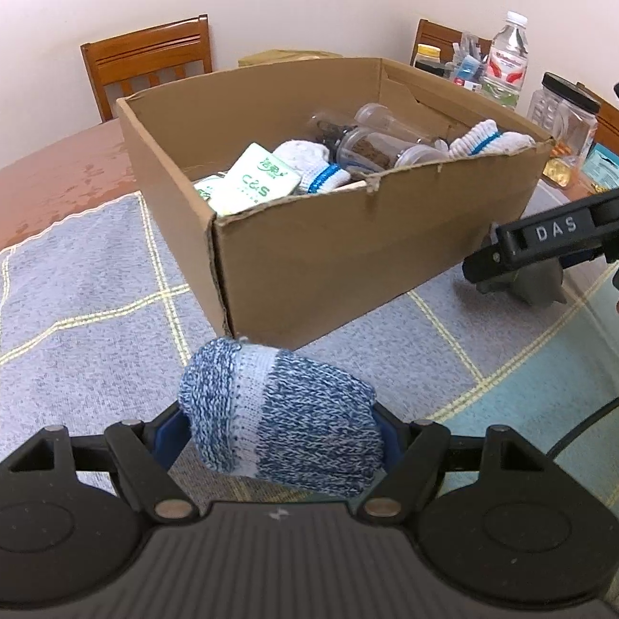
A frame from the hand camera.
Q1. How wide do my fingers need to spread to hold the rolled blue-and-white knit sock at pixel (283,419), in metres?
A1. 0.050 metres

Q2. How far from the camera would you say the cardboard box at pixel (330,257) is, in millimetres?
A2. 152 millimetres

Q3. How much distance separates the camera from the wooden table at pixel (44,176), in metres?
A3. 0.379 metres

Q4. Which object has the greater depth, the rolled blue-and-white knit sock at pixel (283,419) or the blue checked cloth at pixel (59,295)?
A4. the blue checked cloth

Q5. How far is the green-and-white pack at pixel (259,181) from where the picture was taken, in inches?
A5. 9.4 inches

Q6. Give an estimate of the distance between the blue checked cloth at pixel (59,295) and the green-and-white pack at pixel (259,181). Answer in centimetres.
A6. 17.4 centimetres

